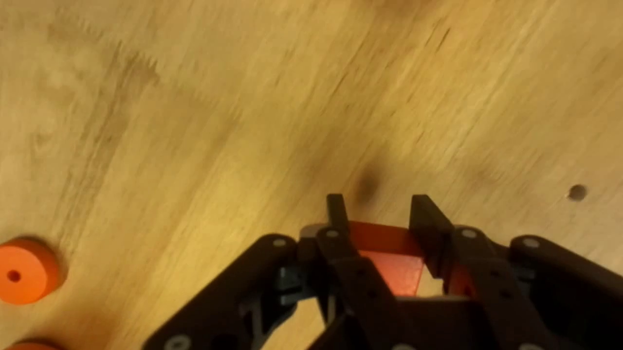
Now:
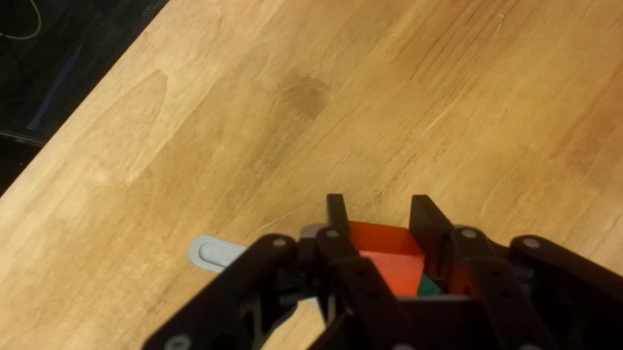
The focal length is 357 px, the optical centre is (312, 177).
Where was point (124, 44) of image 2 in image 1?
out of view
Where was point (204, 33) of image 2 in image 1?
out of view
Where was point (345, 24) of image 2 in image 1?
out of view
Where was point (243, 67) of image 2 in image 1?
out of view
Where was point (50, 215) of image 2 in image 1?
out of view
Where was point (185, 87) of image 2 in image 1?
out of view
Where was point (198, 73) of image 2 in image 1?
out of view
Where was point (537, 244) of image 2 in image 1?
on the gripper
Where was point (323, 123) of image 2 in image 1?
out of view
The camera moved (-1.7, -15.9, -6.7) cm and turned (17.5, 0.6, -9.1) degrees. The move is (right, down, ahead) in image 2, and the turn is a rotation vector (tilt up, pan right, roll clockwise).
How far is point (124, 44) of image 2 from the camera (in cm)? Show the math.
In image 1: out of view, so can't triangulate
Depth by eye ≈ 107.0 cm
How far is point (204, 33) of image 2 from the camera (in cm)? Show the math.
In image 1: out of view, so can't triangulate
Depth by eye ≈ 27.4 cm
